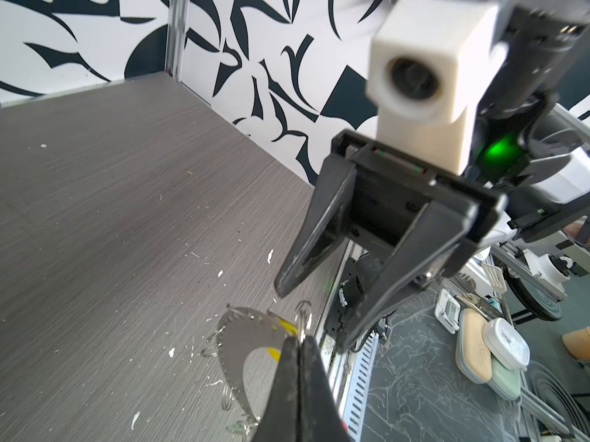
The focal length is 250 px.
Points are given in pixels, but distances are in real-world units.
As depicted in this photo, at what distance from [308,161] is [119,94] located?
52.1cm

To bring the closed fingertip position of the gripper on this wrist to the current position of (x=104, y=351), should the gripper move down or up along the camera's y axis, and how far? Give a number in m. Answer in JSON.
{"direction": "down", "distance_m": 0.114}

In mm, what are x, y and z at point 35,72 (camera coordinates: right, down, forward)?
(-529, -284, 500)

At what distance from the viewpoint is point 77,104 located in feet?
1.760

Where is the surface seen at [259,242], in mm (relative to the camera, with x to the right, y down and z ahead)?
(-77, 42, 543)

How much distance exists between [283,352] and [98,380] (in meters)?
0.369

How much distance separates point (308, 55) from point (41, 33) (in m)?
0.547

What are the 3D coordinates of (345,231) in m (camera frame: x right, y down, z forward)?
(0.037, 0.006, 0.179)

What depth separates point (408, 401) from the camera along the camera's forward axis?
1.583ft

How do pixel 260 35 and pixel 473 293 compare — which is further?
pixel 473 293

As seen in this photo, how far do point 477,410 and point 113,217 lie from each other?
0.813m

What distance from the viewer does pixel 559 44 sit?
0.124 metres

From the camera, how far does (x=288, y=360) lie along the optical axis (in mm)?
80

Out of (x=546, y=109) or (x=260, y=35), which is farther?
(x=260, y=35)

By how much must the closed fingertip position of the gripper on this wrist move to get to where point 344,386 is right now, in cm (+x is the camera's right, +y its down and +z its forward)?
(8.8, 22.6, 35.0)

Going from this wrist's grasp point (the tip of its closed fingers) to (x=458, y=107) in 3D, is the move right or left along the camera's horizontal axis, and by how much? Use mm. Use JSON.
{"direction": "right", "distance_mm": 55}

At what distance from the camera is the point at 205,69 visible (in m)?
0.748

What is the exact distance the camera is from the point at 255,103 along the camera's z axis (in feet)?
2.435

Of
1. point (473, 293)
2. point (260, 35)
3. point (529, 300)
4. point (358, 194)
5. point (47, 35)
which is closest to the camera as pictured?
point (358, 194)

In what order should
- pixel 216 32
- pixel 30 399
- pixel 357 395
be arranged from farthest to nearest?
pixel 216 32, pixel 357 395, pixel 30 399

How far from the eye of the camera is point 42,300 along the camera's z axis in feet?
1.109

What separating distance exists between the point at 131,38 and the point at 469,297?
44.53 inches

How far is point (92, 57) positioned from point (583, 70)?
102.6 cm

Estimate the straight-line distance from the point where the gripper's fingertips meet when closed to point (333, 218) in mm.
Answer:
85

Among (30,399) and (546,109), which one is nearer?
(546,109)

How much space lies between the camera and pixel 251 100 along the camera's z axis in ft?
2.427

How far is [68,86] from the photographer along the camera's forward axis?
564 mm
